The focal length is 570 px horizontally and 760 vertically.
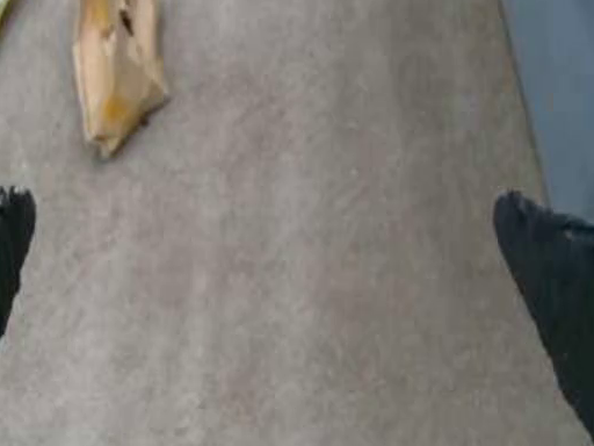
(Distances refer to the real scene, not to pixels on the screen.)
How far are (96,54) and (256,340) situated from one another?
0.868 feet

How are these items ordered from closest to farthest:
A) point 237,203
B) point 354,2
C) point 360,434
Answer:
1. point 360,434
2. point 237,203
3. point 354,2

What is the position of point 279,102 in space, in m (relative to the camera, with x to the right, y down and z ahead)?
(-0.019, -0.087, 0.548)

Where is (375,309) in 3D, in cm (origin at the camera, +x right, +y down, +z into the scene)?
(5.9, 5.1, 45.5)

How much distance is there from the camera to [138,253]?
1.545ft

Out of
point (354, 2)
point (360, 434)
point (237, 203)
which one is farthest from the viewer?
point (354, 2)

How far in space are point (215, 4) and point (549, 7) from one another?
1.059ft

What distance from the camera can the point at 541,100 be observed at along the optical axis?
50.9 centimetres

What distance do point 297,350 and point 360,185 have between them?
0.132 m

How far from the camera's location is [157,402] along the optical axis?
1.360 ft

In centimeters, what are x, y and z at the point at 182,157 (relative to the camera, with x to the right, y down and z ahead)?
(-10.8, -4.6, 51.8)

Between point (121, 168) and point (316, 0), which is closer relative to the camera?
point (121, 168)

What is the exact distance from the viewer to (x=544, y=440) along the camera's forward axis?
0.414 m

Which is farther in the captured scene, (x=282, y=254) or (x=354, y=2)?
(x=354, y=2)

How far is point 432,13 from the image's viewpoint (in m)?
0.606

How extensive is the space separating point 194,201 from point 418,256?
193 mm

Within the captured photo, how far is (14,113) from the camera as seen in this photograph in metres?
0.539

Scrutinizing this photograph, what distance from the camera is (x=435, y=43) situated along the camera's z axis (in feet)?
1.926

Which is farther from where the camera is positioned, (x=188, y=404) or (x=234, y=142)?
(x=234, y=142)

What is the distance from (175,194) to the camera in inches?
19.63

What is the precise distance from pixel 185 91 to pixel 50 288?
19.8 cm

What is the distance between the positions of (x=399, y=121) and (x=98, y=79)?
28.3 centimetres

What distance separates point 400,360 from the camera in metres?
0.436
